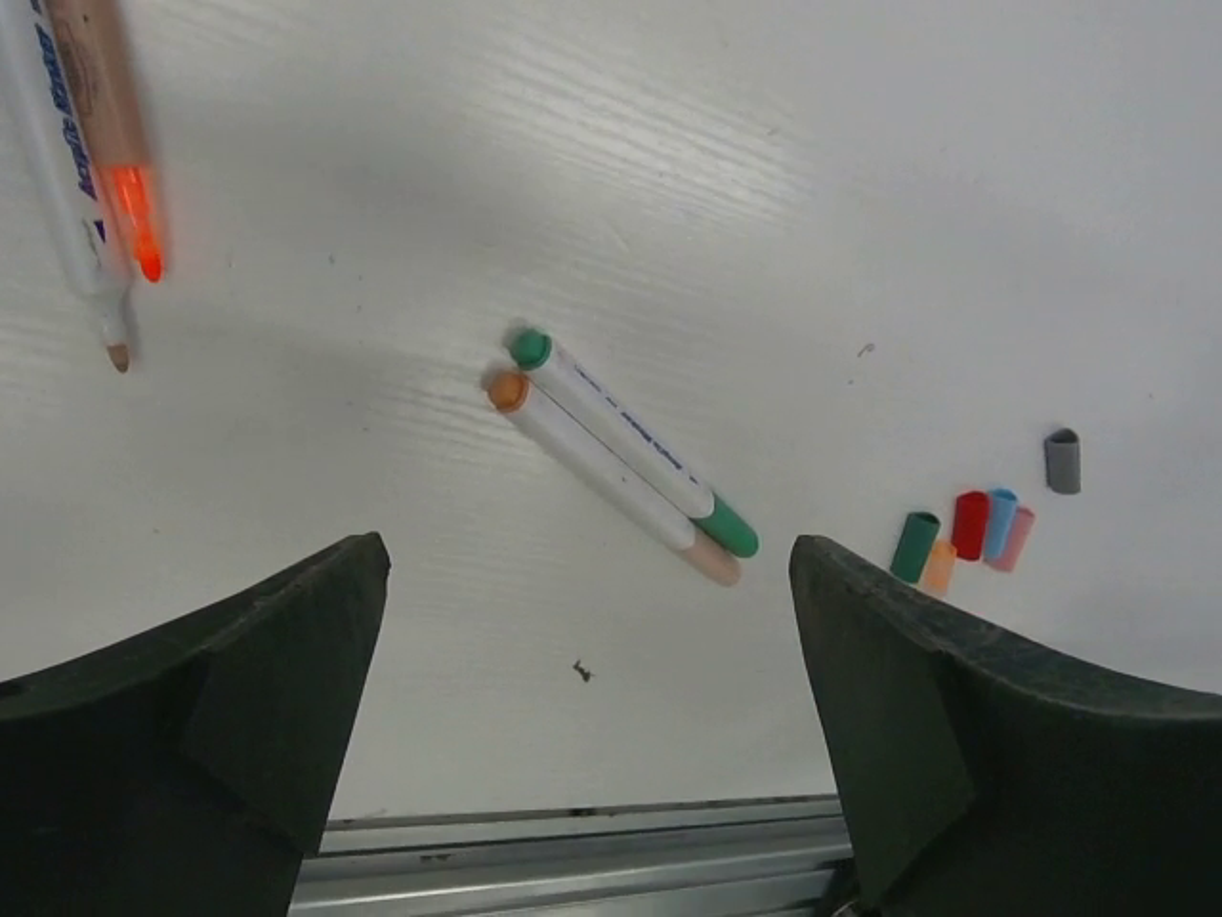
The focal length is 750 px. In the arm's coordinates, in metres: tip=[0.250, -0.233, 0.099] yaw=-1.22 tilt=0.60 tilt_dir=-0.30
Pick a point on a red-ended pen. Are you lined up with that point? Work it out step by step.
Red-ended pen: at (90, 46)
Going straight down, the gripper lands at: (482, 409)
Gap right in the image ≈ -0.077 m
Gap up in the image ≈ 0.093 m
Image right, in the arm's axes = (cos(yaw), sin(yaw)) = (cos(-1.22), sin(-1.22)) = (0.344, -0.939)
Image up, in the arm's axes = (-sin(yaw), cos(yaw)) = (0.939, 0.344)
Move = gap right × image right + gap up × image up = -0.077 × (0.344, -0.939) + 0.093 × (0.939, 0.344) = (0.061, 0.104) m
Target = tip + move = (0.250, -0.233) + (0.061, 0.104) = (0.311, -0.129) m
Length of the move = √(0.061² + 0.104²) = 0.121 m
Lined up (within 0.02 m)? 0.121 ≥ 0.02, so no
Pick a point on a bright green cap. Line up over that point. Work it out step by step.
Bright green cap: at (722, 524)
Going straight down, the gripper lands at: (482, 409)
Gap right in the image ≈ 0.081 m
Gap up in the image ≈ -0.052 m
Image right, in the arm's axes = (cos(yaw), sin(yaw)) = (cos(-1.22), sin(-1.22)) = (0.344, -0.939)
Image up, in the arm's axes = (-sin(yaw), cos(yaw)) = (0.939, 0.344)
Move = gap right × image right + gap up × image up = 0.081 × (0.344, -0.939) + (-0.052) × (0.939, 0.344) = (-0.021, -0.094) m
Target = tip + move = (0.250, -0.233) + (-0.021, -0.094) = (0.229, -0.327) m
Length of the move = √((-0.021)² + (-0.094)²) = 0.096 m
Lined up before moving (within 0.02 m)? 0.096 ≥ 0.02, so no
